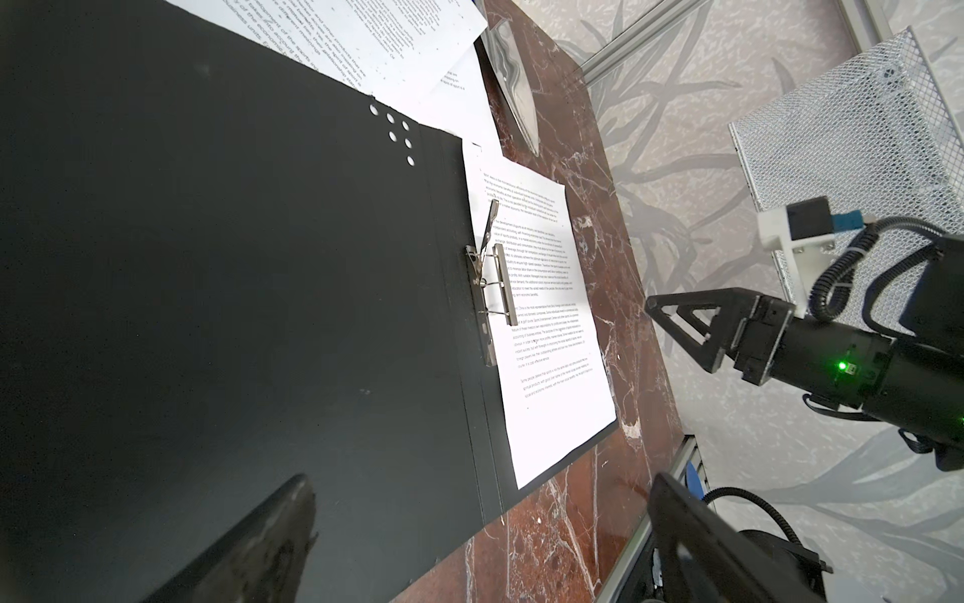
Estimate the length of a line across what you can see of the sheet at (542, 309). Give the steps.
Actual size ≈ 30.0 cm
Endpoints: (518, 164), (566, 454)
Size in the image = √((566 - 518)² + (454 - 164)²) = 294 px
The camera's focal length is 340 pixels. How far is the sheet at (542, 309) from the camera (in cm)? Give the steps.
Distance from the camera = focal length × actual size / size in the image = 340 × 30.0 / 294 = 34.7 cm
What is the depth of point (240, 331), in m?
0.165
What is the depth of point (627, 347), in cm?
52.4
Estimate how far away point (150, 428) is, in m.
0.136
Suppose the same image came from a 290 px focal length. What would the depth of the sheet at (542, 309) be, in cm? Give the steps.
Distance from the camera = focal length × actual size / size in the image = 290 × 30.0 / 294 = 29.6 cm
